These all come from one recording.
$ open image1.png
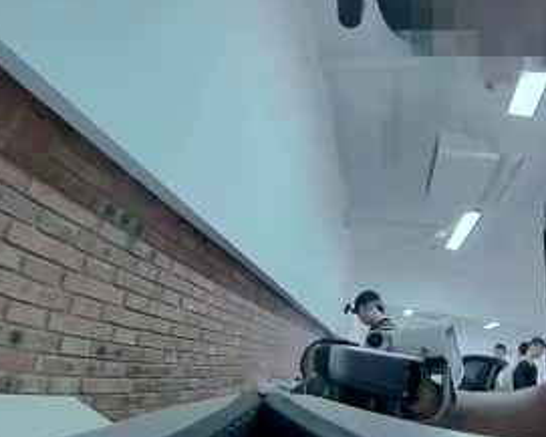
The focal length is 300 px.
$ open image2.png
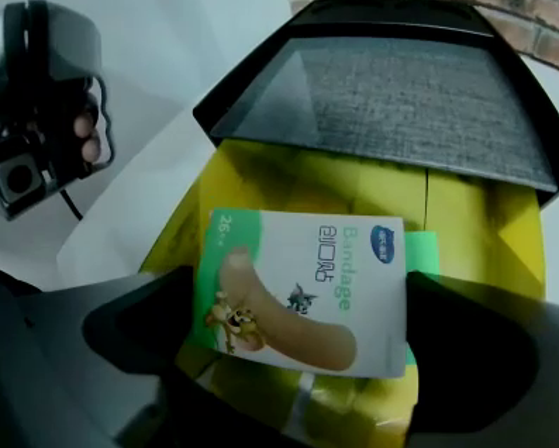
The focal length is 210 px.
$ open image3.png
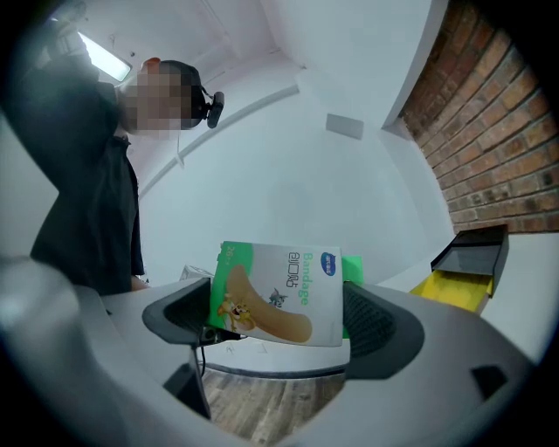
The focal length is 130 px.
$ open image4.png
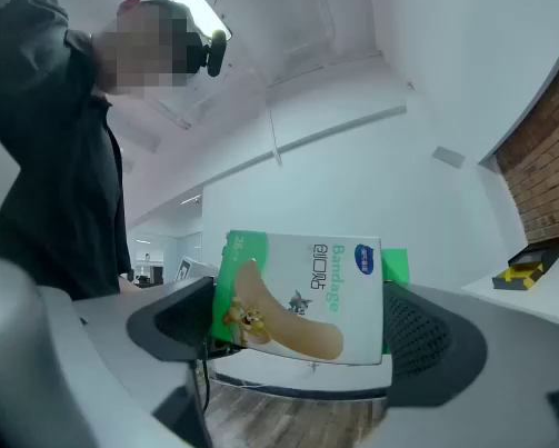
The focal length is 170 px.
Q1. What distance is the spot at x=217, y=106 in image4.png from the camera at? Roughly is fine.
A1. 2.2 m

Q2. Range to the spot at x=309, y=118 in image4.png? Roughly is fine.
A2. 1.4 m

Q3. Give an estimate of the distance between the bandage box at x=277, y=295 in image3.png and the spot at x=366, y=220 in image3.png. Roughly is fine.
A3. 0.7 m

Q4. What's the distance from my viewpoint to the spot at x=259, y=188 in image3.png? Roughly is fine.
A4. 0.8 m

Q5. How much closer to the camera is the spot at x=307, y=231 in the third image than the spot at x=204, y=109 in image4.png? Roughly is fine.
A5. 1.5 m

